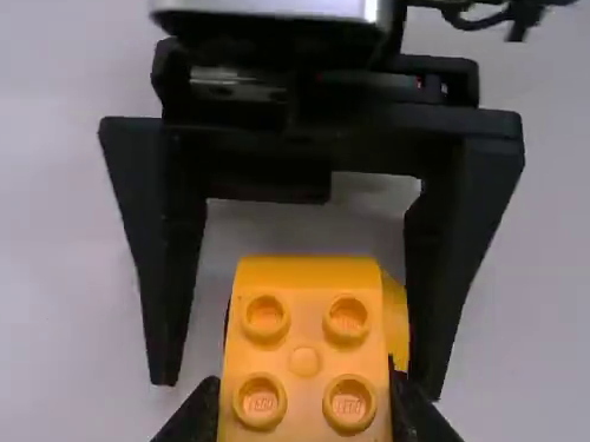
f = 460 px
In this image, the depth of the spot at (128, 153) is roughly 132 mm.
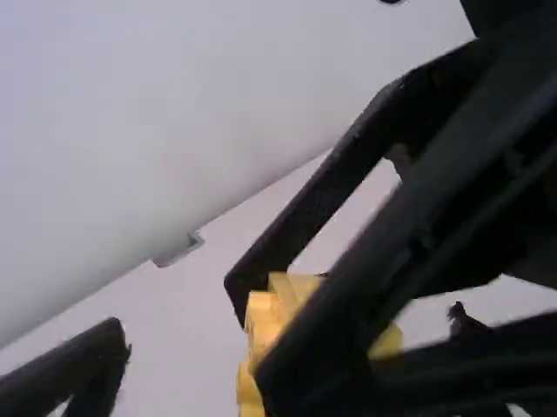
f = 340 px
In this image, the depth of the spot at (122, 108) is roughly 362 mm.
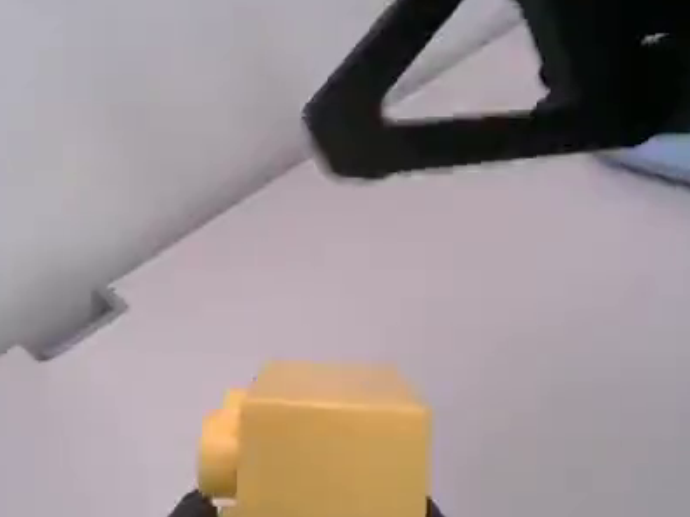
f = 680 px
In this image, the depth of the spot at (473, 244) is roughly 459 mm.
